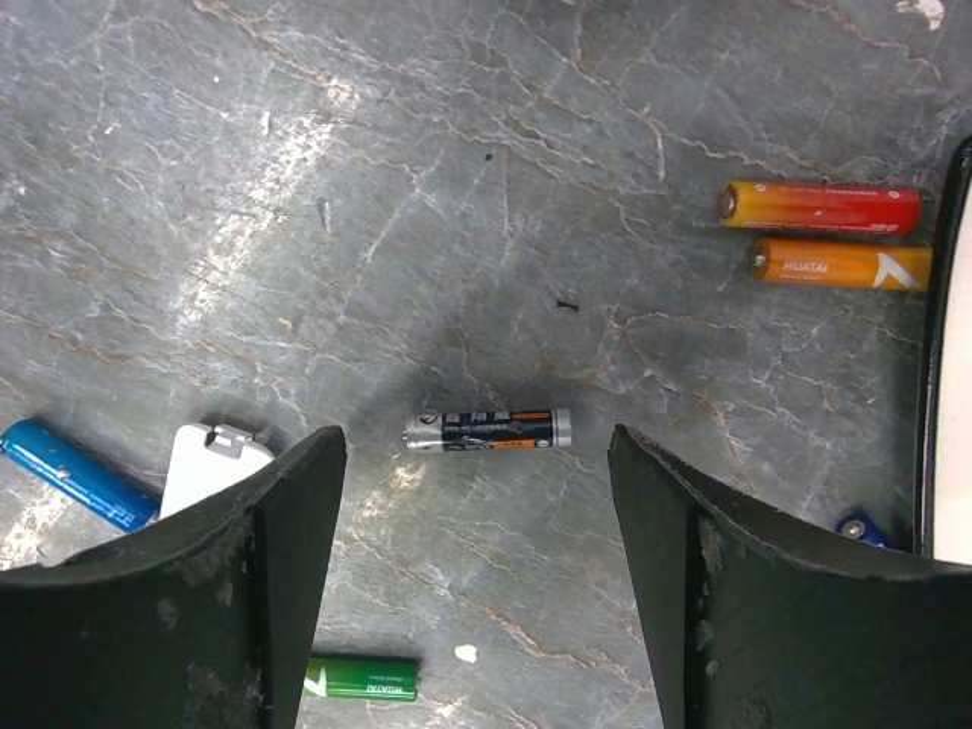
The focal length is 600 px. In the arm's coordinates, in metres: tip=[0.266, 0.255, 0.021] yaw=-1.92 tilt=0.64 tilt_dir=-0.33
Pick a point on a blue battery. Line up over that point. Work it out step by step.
Blue battery: pixel (28, 444)
Where the gripper would land: (474, 436)
Gap right in the image: about -0.116 m
Gap up in the image: about -0.002 m
Image right, in the arm's axes = (cos(yaw), sin(yaw)) = (cos(-1.92), sin(-1.92)) = (-0.342, -0.940)
Image up, in the arm's axes = (-sin(yaw), cos(yaw)) = (0.940, -0.342)
Move = gap right * image right + gap up * image up = -0.116 * (-0.342, -0.940) + (-0.002) * (0.940, -0.342) = (0.038, 0.110) m
New position = tip + move = (0.266, 0.255) + (0.038, 0.110) = (0.304, 0.365) m
Distance to move = sqrt(0.038^2 + 0.110^2) = 0.116 m
Already lined up (within 0.02 m)? 0.116 >= 0.02, so no
